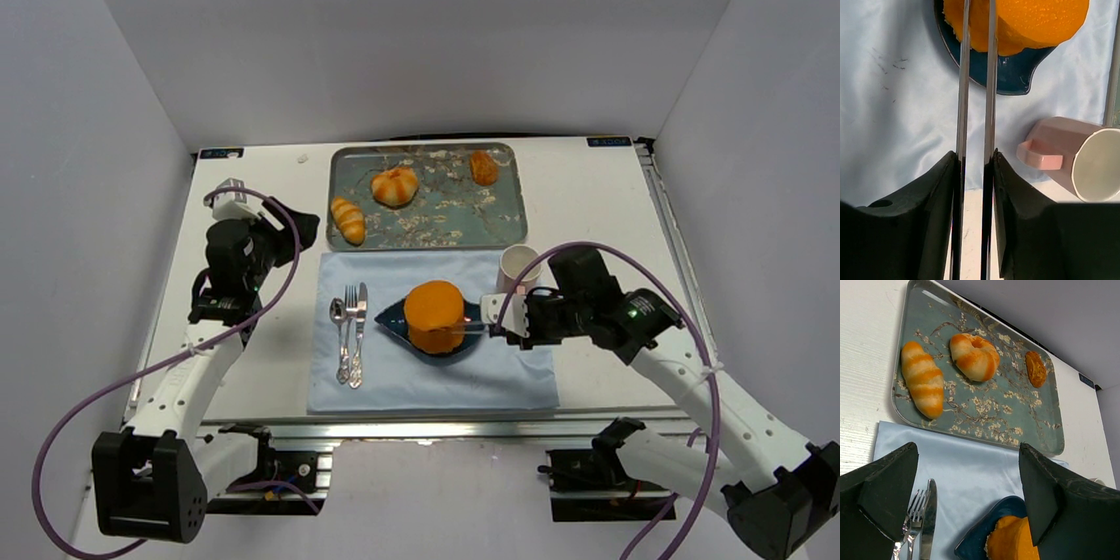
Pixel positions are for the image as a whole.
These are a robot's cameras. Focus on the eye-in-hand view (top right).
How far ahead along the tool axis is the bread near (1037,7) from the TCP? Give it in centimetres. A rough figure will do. 11cm
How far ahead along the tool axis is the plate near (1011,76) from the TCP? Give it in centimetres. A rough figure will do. 15cm
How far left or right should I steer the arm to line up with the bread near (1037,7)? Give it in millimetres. right 44mm
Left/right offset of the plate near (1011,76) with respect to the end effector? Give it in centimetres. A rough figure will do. right 4cm
